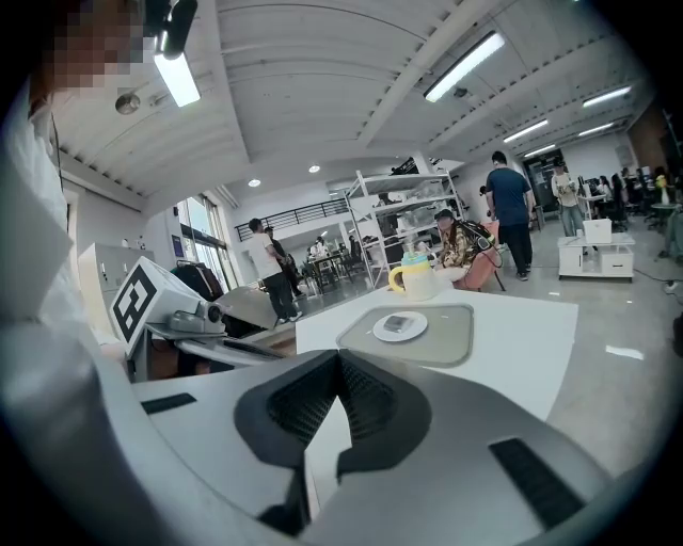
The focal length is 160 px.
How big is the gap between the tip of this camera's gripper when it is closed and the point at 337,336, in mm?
441

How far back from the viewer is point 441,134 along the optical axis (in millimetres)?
2583

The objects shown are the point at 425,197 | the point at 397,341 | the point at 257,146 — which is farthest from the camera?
the point at 425,197

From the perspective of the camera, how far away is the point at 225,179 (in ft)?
6.072

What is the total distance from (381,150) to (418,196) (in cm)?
118.8

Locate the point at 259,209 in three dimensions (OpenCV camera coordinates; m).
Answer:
(-3.278, -2.491, 5.976)

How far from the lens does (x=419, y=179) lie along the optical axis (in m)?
2.346

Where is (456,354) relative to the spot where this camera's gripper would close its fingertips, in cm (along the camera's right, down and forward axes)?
(23.7, 11.4, 15.0)

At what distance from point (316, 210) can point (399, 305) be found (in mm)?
6165

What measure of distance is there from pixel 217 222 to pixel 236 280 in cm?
252.0

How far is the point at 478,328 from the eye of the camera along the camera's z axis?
295 millimetres

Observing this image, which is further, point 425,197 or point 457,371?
point 425,197

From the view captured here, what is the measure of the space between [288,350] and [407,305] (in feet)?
5.953

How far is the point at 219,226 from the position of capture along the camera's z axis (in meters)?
5.548

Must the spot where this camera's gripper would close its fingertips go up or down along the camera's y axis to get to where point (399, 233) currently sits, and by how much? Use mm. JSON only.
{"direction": "up", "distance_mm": 610}

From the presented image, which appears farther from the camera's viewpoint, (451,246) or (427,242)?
(427,242)

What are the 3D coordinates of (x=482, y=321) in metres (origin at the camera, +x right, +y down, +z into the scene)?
(0.353, 0.127, 0.311)

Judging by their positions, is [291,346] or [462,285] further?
[291,346]

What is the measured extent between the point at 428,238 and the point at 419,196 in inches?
28.85

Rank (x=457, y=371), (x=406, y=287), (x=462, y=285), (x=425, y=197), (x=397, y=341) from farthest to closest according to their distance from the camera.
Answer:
(x=425, y=197), (x=462, y=285), (x=406, y=287), (x=397, y=341), (x=457, y=371)

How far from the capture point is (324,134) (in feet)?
6.966

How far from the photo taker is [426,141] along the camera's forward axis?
9.335 feet

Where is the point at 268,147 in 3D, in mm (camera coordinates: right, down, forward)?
(-1082, -1857, 1971)

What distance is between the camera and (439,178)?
2374 millimetres

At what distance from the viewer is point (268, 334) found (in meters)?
2.108

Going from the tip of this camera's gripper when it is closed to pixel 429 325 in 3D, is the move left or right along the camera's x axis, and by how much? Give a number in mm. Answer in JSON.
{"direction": "right", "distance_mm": 248}

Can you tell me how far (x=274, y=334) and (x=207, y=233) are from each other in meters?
4.669
